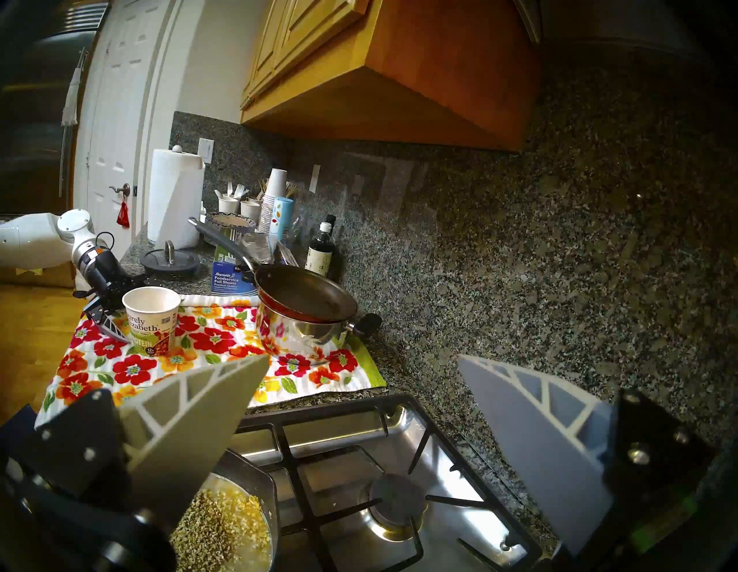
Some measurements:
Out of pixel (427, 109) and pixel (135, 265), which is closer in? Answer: Pixel (427, 109).
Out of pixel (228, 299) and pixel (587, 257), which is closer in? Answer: Pixel (587, 257).
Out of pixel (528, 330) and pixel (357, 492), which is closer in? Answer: Pixel (357, 492).
